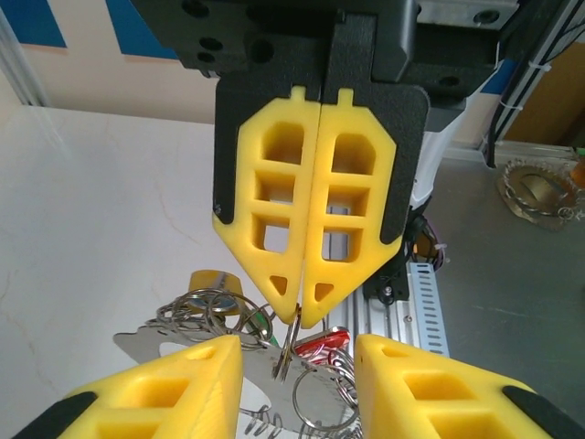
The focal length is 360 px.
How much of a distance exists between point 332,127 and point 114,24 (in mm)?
773

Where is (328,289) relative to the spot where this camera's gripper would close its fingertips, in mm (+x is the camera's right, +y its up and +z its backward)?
(8, 15, -8)

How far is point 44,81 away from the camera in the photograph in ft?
2.605

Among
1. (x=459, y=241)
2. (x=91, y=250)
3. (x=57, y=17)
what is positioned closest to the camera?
(x=91, y=250)

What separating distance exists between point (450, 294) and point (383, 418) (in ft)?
1.819

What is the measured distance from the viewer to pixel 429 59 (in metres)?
0.106

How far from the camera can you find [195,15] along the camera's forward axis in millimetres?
93

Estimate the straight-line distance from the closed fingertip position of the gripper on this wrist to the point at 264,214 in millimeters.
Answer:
37

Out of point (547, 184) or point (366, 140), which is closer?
point (366, 140)

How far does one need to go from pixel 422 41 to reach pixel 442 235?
1.924 ft

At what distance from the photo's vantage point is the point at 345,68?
0.281 ft

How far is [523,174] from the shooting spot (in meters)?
0.744

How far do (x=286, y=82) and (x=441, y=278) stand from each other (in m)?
0.566

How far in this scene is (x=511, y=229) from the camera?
65.9cm

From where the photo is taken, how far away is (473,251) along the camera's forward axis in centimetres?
62.0

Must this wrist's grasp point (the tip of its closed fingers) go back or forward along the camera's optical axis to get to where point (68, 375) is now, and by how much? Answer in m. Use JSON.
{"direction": "forward", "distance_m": 0.364}

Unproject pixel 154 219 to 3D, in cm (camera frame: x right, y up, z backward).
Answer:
(-24.1, -0.2, -62.3)

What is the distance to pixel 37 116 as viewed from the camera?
0.780m

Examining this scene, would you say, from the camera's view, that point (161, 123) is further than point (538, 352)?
Yes

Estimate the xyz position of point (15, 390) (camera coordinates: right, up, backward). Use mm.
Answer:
(-346, -213, -443)

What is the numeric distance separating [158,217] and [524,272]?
63.2 cm

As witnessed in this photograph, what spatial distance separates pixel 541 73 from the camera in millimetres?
646

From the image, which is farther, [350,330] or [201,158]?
[201,158]

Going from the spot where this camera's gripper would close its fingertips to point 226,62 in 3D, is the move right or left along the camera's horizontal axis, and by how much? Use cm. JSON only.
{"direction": "left", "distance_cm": 2.3}

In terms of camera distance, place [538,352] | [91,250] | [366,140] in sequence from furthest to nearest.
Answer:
1. [91,250]
2. [538,352]
3. [366,140]

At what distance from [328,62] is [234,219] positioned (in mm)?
46

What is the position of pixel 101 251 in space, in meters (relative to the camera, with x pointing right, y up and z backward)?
(-0.309, -0.052, -0.577)
